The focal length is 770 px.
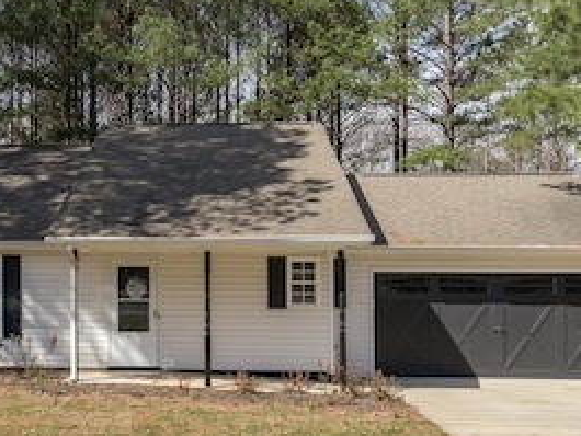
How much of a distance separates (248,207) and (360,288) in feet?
8.02

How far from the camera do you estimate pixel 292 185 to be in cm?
1425

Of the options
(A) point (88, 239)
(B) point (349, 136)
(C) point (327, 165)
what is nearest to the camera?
(A) point (88, 239)

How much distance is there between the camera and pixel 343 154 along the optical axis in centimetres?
2803

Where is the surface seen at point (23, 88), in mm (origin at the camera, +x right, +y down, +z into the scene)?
(-8683, -4205, 24583)

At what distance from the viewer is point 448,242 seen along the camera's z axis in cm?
1366

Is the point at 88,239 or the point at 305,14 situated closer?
the point at 88,239

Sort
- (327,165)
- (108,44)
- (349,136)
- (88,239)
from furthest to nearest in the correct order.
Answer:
(349,136)
(108,44)
(327,165)
(88,239)

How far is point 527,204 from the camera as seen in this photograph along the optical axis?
15.3m

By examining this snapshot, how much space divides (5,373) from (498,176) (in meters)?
10.6

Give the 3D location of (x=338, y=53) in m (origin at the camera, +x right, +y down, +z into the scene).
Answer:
(1.45, -4.99, 23.13)

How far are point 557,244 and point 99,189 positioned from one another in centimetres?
822

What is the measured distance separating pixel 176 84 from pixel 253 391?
13.3 metres

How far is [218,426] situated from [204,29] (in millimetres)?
16602

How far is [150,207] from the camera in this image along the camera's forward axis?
13492 mm

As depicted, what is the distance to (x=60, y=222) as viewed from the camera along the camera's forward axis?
1293 cm

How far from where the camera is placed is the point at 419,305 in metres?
14.0

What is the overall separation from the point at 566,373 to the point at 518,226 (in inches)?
105

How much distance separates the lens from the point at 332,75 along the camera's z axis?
22.8 metres

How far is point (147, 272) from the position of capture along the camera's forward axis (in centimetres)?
1355

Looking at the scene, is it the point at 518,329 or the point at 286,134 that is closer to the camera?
the point at 518,329

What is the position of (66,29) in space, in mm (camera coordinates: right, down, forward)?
(-7314, -6166, 24659)
